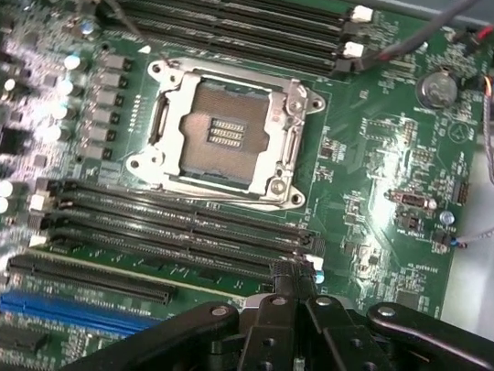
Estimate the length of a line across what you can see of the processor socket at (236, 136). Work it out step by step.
True size ≈ 8.3 cm
Endpoints: (151, 120), (297, 149)
Size in the image = √((297 − 151)² + (149 − 120)²) = 149 px
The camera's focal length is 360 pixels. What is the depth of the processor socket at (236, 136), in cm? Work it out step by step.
Depth = focal length × true size ÷ size in the image = 360 × 8.3 ÷ 149 = 20.1 cm
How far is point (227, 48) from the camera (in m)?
0.206
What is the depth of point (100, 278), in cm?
20.1
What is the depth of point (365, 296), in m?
0.206
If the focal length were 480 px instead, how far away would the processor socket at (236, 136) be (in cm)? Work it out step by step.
Depth = focal length × true size ÷ size in the image = 480 × 8.3 ÷ 149 = 26.7 cm
